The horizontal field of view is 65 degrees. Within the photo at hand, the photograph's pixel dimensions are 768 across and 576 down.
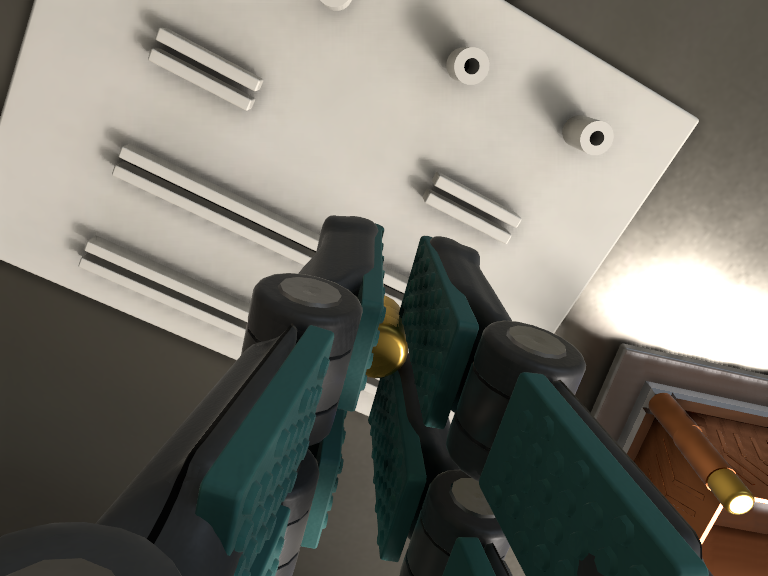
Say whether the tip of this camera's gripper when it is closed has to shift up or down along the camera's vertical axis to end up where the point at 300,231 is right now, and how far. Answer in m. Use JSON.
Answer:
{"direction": "up", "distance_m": 0.046}

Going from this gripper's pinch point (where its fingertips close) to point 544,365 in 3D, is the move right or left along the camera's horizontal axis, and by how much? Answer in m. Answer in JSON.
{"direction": "right", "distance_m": 0.024}

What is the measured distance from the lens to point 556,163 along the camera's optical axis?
322 mm

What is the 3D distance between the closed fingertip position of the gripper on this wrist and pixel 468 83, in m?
0.19

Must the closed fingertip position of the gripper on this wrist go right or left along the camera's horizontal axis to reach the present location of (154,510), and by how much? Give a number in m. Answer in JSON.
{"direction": "left", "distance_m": 0.017}

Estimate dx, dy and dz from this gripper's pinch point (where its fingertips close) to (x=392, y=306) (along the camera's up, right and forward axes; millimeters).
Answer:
(11, 3, 13)

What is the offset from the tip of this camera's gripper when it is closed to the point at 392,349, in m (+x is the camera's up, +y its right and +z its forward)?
(0.002, 0.003, 0.004)

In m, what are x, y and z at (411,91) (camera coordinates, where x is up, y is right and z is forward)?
(0.099, 0.014, 0.306)

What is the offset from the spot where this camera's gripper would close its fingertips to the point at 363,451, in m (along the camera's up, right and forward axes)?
(-0.092, -0.012, 0.269)

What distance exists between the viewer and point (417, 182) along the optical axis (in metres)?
0.32

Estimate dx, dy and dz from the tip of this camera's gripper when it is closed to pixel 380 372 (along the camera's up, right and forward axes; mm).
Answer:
(-3, 1, 6)

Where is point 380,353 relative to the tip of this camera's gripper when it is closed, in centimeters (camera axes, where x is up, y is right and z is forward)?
(0.2, 0.1, 0.4)

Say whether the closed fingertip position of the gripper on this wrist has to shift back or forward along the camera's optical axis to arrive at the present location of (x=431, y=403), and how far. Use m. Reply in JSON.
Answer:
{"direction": "back", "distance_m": 0.029}

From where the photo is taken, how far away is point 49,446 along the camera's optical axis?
38.8cm

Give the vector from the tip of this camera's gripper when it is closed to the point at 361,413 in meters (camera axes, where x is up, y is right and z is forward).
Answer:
(-0.064, -0.013, 0.258)

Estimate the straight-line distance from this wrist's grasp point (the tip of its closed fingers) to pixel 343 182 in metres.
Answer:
0.21

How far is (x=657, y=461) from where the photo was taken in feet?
1.18
